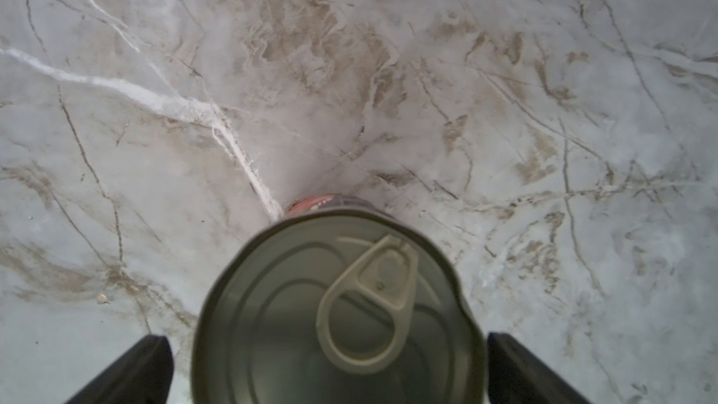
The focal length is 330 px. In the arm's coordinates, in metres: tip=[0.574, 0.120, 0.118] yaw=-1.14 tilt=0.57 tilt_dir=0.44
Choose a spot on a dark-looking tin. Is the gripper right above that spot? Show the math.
Dark-looking tin: pixel (337, 357)
Spot straight below the gripper: (331, 351)
Offset right in the image ≈ 0.002 m
Offset up in the image ≈ 0.004 m
Image right, in the arm's axes = (cos(yaw), sin(yaw)) = (cos(-1.14), sin(-1.14)) = (0.418, -0.909)
Image up, in the arm's axes = (-sin(yaw), cos(yaw)) = (0.909, 0.418)
Move = offset right * image right + offset up * image up = 0.002 * (0.418, -0.909) + 0.004 * (0.909, 0.418) = (0.004, 0.000) m
New position = tip + move = (0.574, 0.120) + (0.004, 0.000) = (0.578, 0.120) m
Distance to move = sqrt(0.004^2 + 0.000^2) = 0.004 m
Lined up (within 0.02 m)? 0.004 < 0.02, so yes
